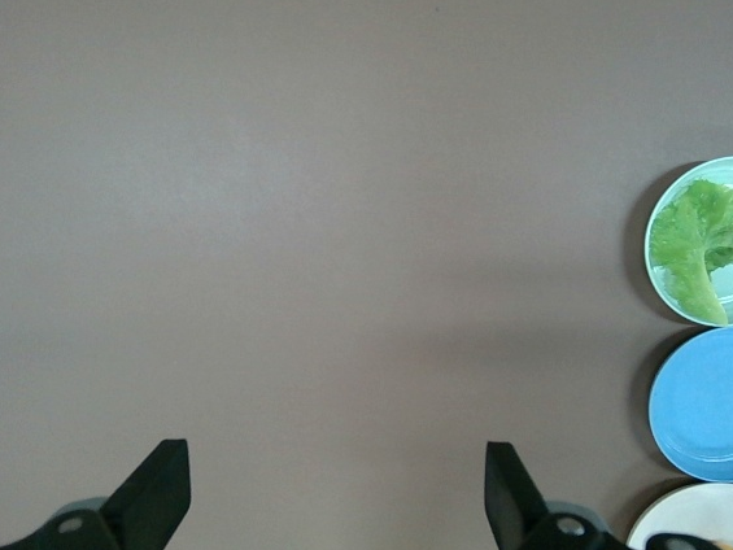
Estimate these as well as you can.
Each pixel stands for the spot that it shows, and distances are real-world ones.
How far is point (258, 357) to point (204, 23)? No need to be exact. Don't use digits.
Forty centimetres.

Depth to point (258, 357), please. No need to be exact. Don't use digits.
Sixty-three centimetres.

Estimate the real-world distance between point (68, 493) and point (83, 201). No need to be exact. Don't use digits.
Thirty-nine centimetres.

